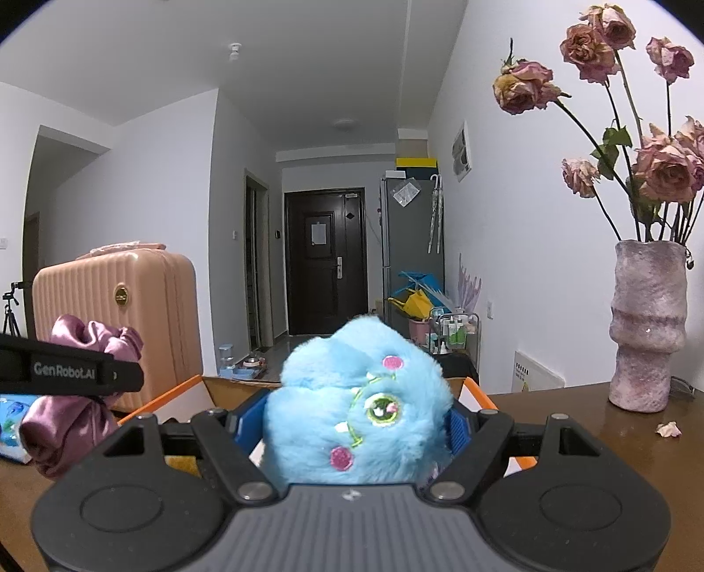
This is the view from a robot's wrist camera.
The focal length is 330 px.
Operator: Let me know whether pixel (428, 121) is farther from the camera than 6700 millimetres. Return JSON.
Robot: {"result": false}
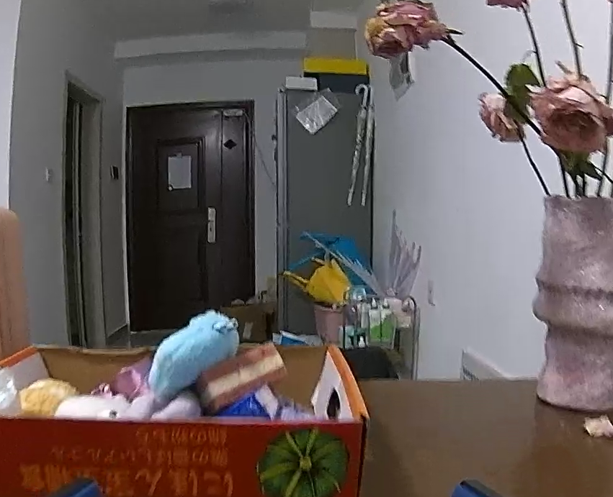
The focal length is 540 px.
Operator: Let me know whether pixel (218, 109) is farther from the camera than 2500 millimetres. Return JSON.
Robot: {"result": true}
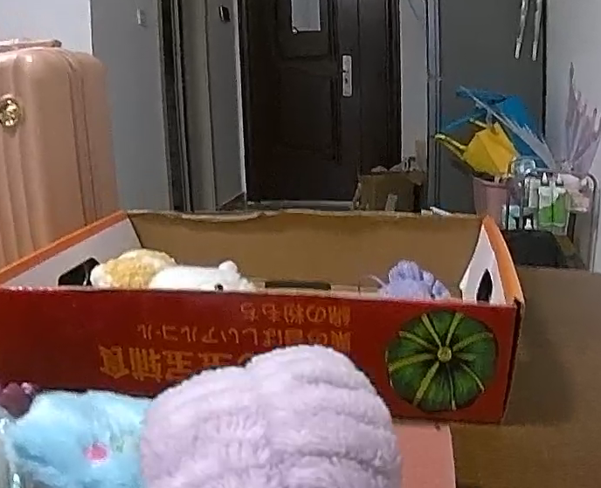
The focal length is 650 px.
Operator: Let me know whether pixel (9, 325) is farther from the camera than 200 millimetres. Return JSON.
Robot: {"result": true}
